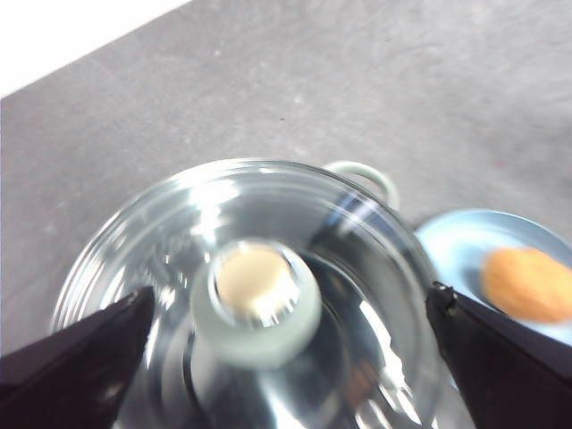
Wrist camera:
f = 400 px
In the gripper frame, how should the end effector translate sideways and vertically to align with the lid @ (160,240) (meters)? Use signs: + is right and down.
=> -0.091, 0.044
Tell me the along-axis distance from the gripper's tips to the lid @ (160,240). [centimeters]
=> 14.2
